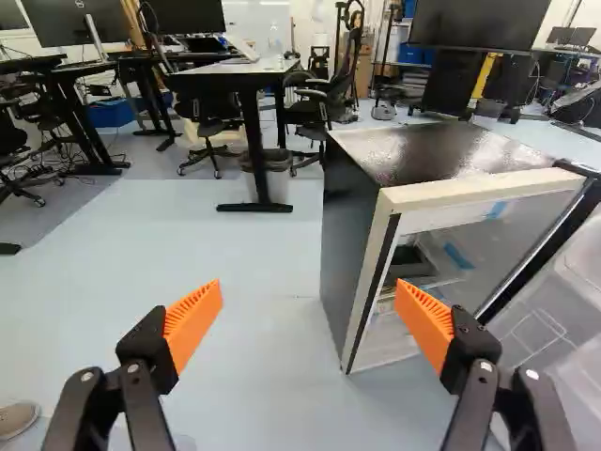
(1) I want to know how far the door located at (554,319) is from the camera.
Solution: Roughly 49.2 cm
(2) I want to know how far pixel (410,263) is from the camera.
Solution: Roughly 83.2 cm
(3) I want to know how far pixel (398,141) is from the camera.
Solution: Roughly 55.0 cm
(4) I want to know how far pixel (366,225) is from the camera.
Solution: Roughly 46.4 cm
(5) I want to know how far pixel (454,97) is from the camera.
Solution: Roughly 338.7 cm
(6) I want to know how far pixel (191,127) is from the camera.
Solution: Roughly 251.4 cm
